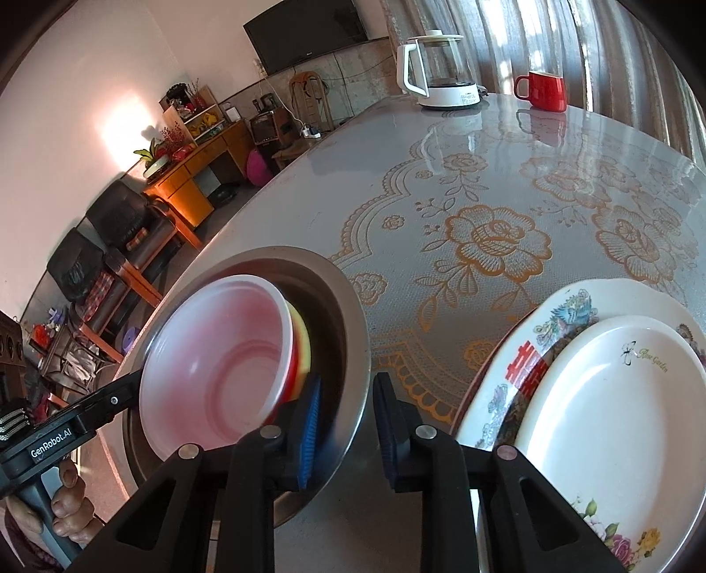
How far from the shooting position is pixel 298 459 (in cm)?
6.5

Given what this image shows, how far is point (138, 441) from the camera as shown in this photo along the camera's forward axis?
112 mm

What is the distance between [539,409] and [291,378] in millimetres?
101

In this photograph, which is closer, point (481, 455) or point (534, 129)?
point (481, 455)

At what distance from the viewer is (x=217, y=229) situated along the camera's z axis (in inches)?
86.27

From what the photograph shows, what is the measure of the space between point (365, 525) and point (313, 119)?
2387 mm

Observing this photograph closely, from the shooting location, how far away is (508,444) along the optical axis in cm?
8.1

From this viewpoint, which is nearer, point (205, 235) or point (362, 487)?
point (362, 487)

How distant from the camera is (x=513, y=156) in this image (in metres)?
0.248

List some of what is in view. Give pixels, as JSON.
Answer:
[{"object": "plates", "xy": [617, 419]}]

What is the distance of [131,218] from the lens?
5.968 feet

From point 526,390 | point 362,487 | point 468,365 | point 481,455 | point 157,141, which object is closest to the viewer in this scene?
point 481,455

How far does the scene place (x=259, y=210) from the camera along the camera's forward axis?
33.8 centimetres

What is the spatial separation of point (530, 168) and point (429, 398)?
28.1cm

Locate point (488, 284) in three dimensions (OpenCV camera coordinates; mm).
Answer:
(95, -15, 165)

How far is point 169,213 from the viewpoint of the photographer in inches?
75.46

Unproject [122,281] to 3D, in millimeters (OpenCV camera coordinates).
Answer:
(-1840, -217, 1649)

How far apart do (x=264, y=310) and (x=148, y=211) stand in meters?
2.708
